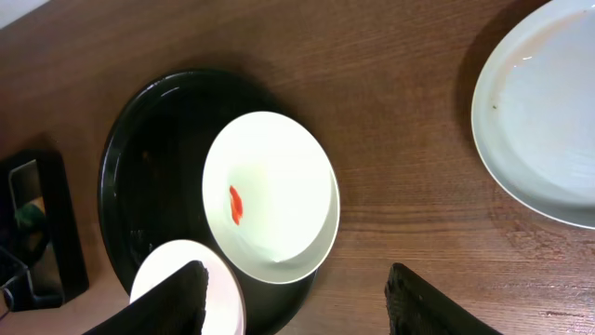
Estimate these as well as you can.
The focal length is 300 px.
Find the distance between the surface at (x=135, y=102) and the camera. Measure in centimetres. 42.2
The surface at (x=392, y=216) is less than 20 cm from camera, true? nope
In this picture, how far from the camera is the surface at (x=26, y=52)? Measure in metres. 0.560
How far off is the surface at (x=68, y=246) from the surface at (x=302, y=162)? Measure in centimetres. 44.7
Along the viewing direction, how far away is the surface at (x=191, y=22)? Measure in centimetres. 40.4
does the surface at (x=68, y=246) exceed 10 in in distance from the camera yep
